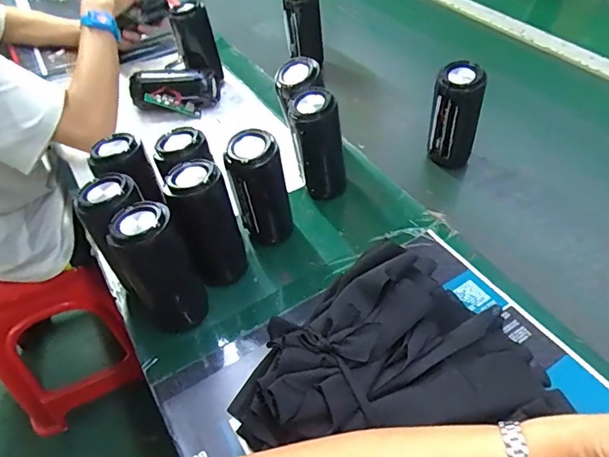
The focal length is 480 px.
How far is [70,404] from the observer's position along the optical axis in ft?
3.537

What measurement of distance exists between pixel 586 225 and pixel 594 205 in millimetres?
38

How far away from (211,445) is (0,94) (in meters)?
0.453

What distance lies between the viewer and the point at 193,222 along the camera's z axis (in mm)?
483

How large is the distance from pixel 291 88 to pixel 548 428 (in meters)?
0.456

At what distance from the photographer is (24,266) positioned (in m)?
0.849

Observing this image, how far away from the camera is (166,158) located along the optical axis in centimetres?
50.8

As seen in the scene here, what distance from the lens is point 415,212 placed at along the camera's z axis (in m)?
0.630

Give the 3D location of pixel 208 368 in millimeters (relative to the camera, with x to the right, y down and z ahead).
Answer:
(-100, 146, 500)

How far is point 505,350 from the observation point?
1.386 feet

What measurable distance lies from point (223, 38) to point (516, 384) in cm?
75.6

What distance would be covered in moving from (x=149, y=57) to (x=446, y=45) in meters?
0.550

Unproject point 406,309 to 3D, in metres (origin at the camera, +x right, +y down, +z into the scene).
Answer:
(0.089, 0.071, 0.420)

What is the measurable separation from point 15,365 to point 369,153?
82.2 centimetres

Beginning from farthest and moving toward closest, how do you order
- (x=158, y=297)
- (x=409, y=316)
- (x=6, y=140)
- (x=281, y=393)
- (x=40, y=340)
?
(x=40, y=340) > (x=6, y=140) > (x=158, y=297) > (x=409, y=316) > (x=281, y=393)

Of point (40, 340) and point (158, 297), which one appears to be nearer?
point (158, 297)

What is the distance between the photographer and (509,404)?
389 mm

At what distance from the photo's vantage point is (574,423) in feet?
1.019

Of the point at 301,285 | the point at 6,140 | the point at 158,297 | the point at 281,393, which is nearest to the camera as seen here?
the point at 281,393

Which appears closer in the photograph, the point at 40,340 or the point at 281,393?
the point at 281,393

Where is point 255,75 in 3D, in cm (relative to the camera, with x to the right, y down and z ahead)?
(-8.7, -27.0, 85.0)

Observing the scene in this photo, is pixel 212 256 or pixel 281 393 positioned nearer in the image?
pixel 281 393

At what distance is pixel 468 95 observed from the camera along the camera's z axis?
60.6cm
